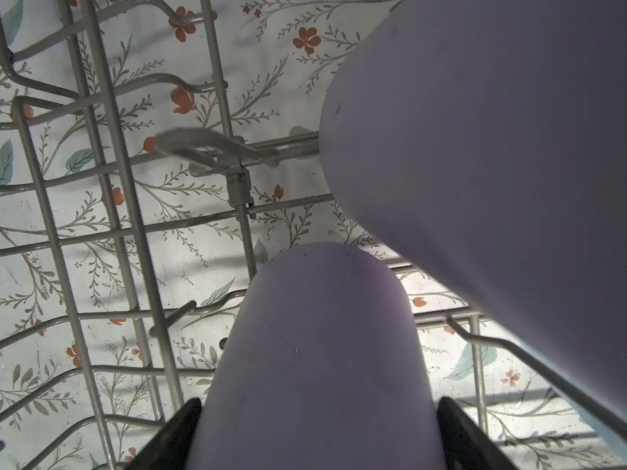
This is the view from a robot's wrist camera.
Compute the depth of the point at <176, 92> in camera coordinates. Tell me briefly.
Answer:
Roughly 18.6 centimetres from the viewpoint.
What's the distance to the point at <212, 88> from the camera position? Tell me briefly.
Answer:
18.4 centimetres, roughly.
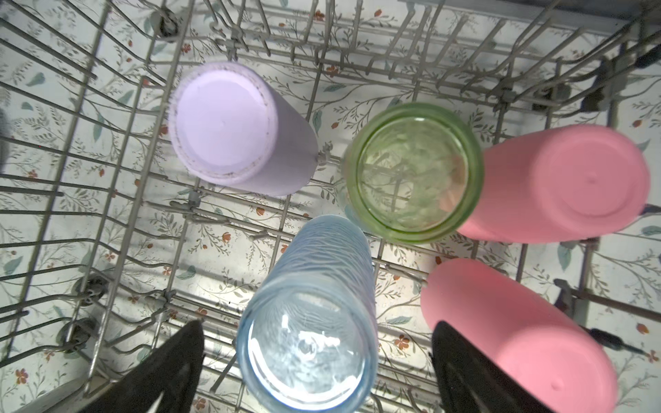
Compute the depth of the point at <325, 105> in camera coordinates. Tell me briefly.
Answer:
Roughly 29.8 centimetres from the viewpoint.
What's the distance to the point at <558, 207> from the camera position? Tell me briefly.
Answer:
12.6 centimetres, roughly.
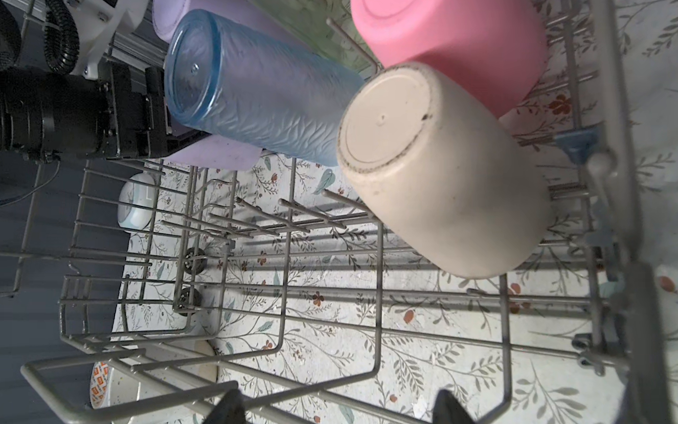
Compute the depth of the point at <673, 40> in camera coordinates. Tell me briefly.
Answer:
Roughly 20.0 centimetres from the viewpoint.
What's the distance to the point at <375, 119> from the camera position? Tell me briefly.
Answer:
14.2 centimetres, roughly.
